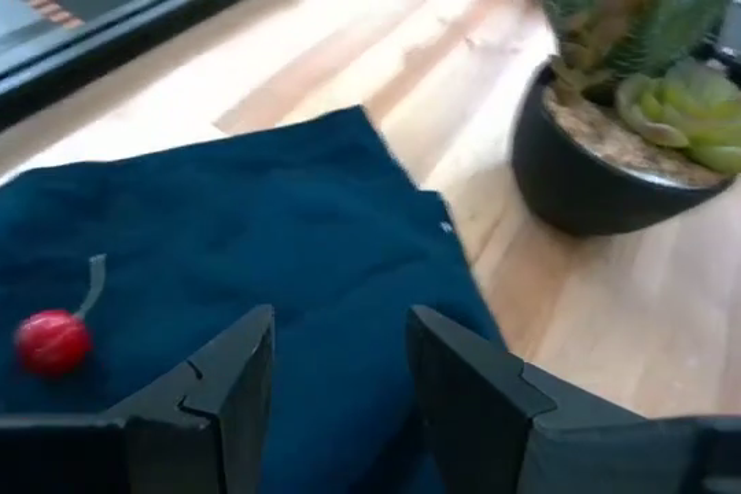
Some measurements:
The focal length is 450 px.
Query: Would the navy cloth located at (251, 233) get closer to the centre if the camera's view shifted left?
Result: yes
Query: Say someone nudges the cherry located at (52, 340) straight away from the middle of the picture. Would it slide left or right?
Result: left
